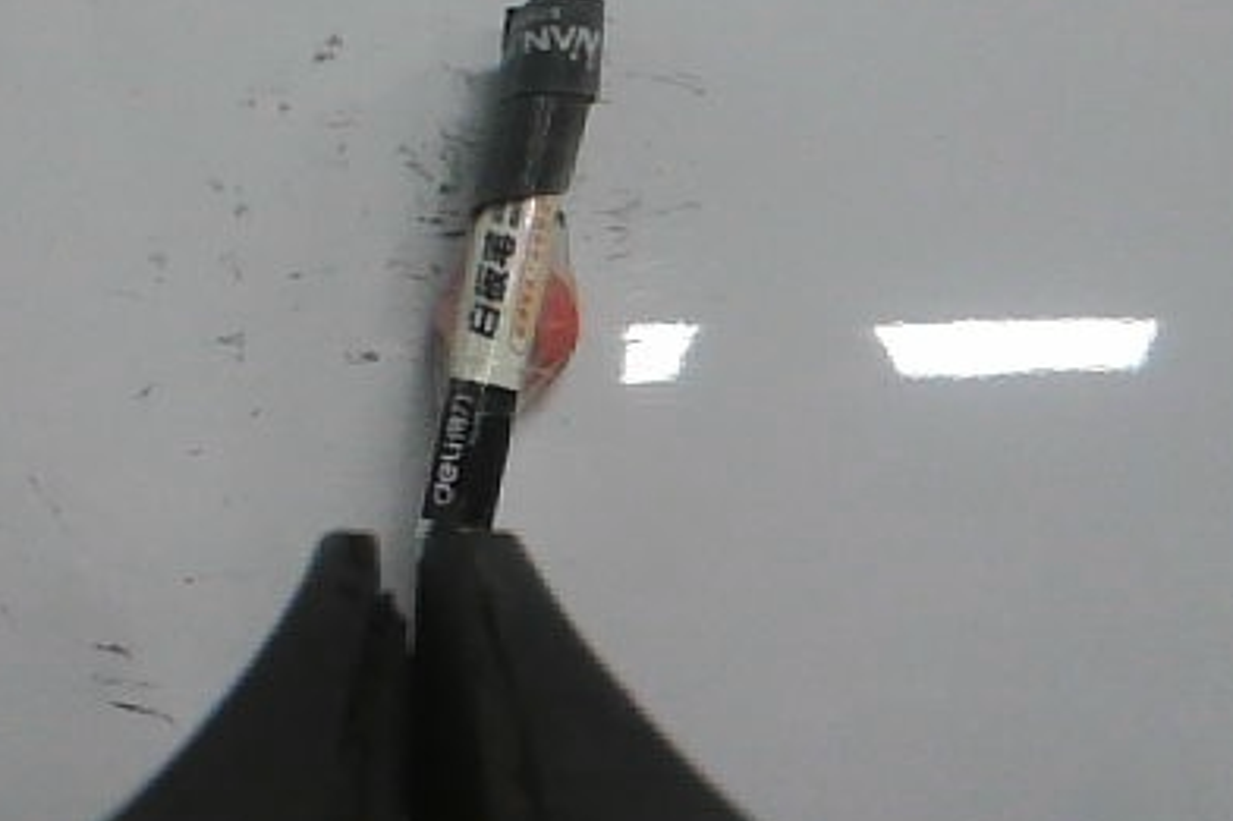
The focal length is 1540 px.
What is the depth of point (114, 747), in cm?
32.6
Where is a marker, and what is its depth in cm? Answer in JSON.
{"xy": [555, 39], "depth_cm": 29.3}
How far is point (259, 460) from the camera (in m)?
0.33
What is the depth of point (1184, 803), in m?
0.31
